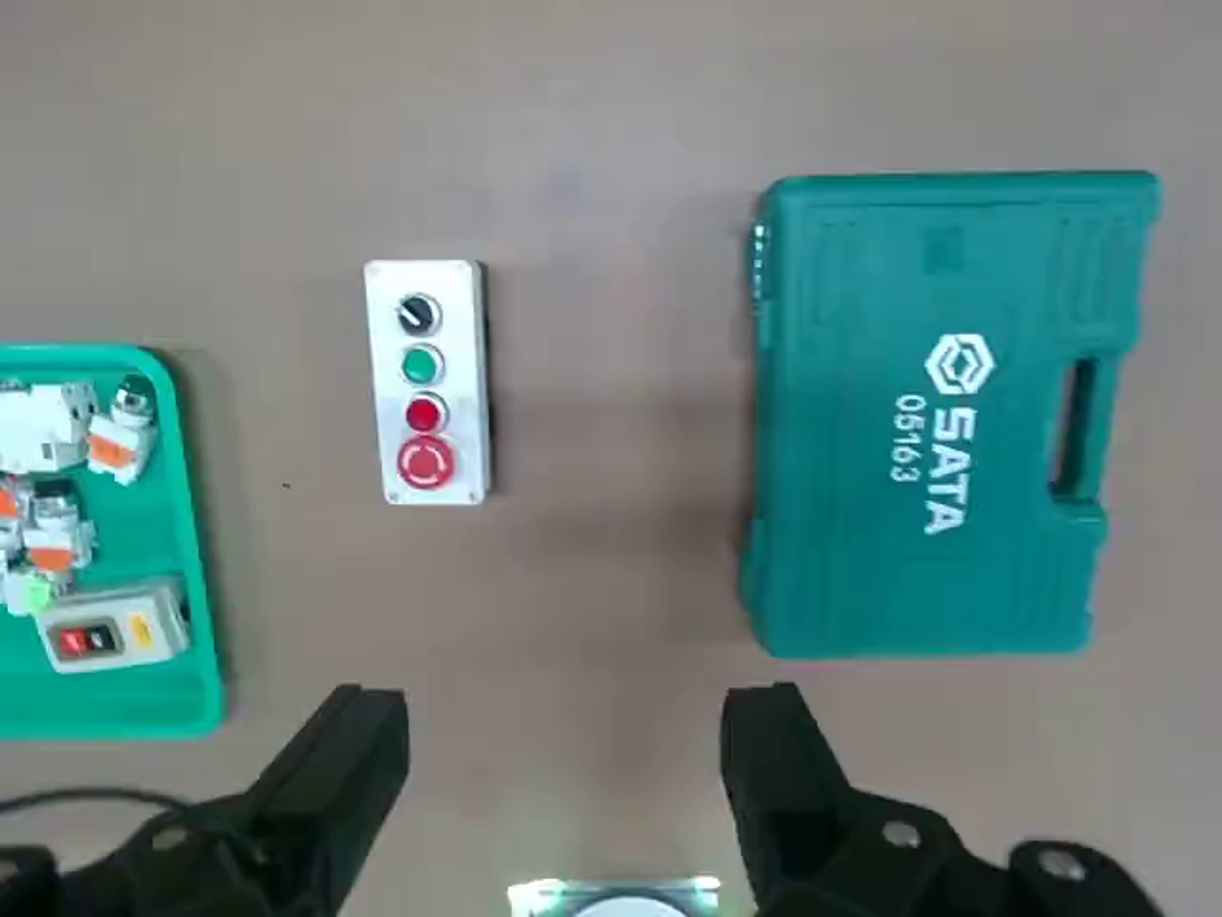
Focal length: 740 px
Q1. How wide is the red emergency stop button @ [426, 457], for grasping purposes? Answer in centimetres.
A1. 3.8 cm

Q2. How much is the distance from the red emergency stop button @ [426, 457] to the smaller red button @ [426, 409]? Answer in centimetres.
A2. 3.3 cm

